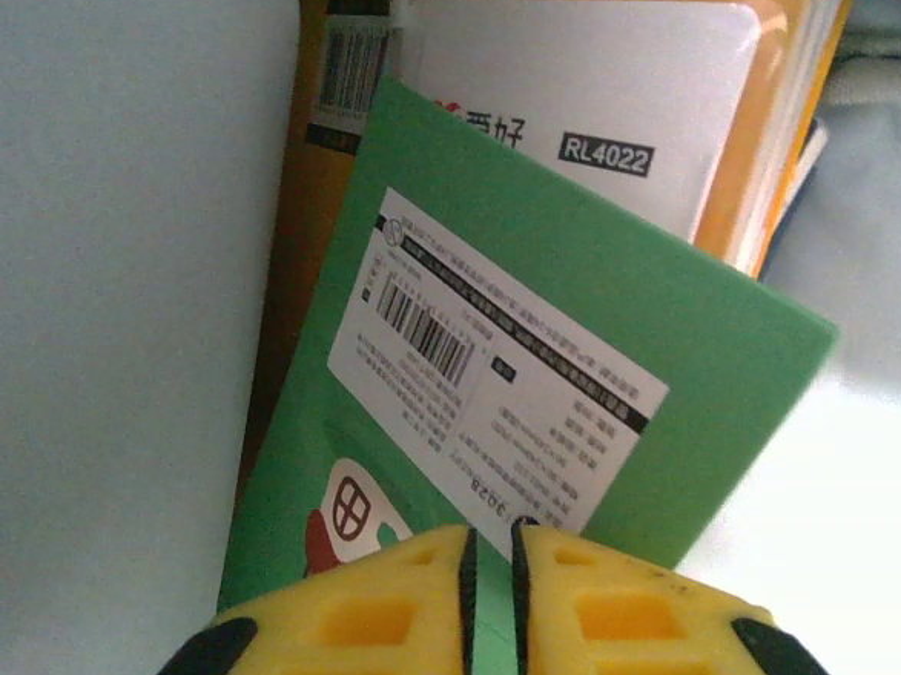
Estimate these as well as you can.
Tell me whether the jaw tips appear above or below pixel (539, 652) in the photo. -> Above
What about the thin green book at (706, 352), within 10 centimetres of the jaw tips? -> Yes
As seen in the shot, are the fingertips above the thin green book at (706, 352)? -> No
